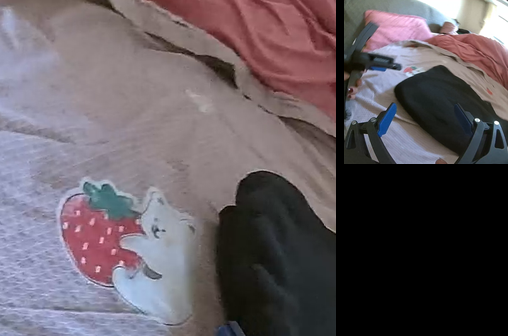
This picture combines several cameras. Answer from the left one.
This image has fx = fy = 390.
viewer distance to the garment at x=310, y=286:
21.0cm
range delta the spot at pixel x=156, y=200 minus the spot at pixel x=272, y=260:
4.1cm
farther from viewpoint the spot at pixel x=312, y=90 vs the spot at pixel x=13, y=192:
the spot at pixel x=312, y=90
the spot at pixel x=55, y=294 camera distance:
15.5cm
the spot at pixel x=120, y=334 camera range:
15.8cm
the spot at pixel x=200, y=242 depth:
23.9cm
distance the spot at pixel x=312, y=90 to the spot at pixel x=13, y=192:
49.0cm
